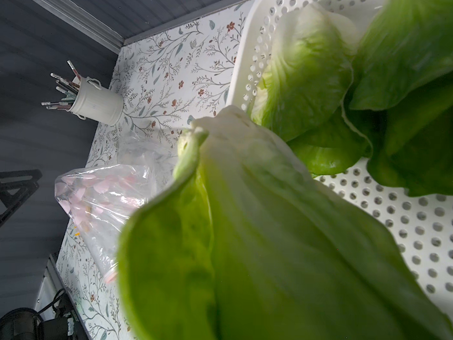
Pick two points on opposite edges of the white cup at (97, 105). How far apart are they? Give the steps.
True span ≈ 8.7 cm
Edges: (92, 119), (105, 88)
Apparent span = √((105 - 92)² + (119 - 88)²) = 34 px
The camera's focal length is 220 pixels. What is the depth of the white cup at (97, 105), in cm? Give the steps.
Depth = focal length · true span / apparent span = 220 · 8.7 / 34 = 56.3 cm
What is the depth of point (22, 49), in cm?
61.1
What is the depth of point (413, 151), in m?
0.143
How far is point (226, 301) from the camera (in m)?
0.071
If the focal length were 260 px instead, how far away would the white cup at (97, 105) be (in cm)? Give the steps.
Depth = focal length · true span / apparent span = 260 · 8.7 / 34 = 66.5 cm
